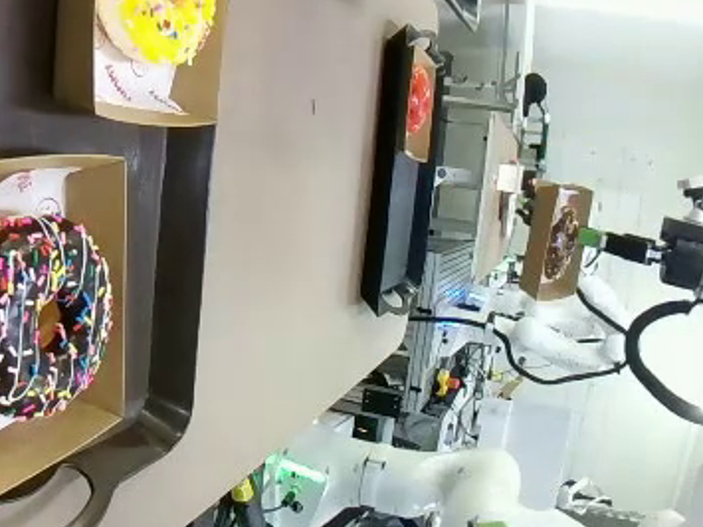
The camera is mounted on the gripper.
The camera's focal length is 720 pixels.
(1) Could you estimate how far the surface at <307, 395> is from the camera?
Solution: 78.5 cm
(2) Depth-wise, the surface at <82, 84> or the surface at <131, 266>: which comes first?
Solution: The surface at <82, 84>
(3) Judging from the image, how far is the surface at <82, 84> from the surface at <351, 165>?
Solution: 53.1 cm
